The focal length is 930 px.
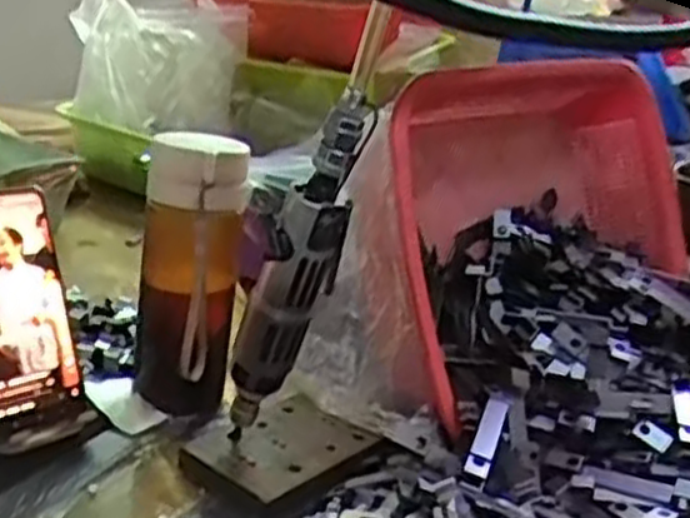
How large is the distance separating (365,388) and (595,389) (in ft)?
0.55

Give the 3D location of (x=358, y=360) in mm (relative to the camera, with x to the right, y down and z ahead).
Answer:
(10, 76, 694)

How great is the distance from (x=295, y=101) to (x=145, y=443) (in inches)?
31.91

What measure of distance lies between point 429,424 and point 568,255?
0.25m

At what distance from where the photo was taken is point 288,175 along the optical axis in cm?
86.0

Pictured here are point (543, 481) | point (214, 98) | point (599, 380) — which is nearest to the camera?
point (543, 481)

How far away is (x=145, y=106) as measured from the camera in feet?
4.09

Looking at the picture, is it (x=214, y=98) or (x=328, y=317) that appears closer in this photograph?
(x=328, y=317)

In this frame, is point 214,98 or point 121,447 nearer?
point 121,447

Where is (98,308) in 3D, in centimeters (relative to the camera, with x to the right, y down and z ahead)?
(-21.5, 4.3, 80.5)

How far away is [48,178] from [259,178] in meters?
0.28

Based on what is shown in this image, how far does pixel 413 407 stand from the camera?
2.231 ft

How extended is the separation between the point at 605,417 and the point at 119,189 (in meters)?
0.74

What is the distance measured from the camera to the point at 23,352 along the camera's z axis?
623mm

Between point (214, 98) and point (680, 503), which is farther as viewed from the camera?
point (214, 98)

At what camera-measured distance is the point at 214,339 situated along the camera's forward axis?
690 mm

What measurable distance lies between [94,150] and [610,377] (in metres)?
0.74

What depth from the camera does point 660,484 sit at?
611 mm

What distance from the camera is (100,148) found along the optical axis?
1164mm

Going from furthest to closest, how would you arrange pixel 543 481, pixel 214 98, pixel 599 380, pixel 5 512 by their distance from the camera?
pixel 214 98 > pixel 599 380 > pixel 543 481 > pixel 5 512

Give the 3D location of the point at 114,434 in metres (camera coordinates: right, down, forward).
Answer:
(-0.165, 0.126, 0.664)

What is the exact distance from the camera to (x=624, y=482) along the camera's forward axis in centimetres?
62.0

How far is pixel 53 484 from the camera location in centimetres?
60.3
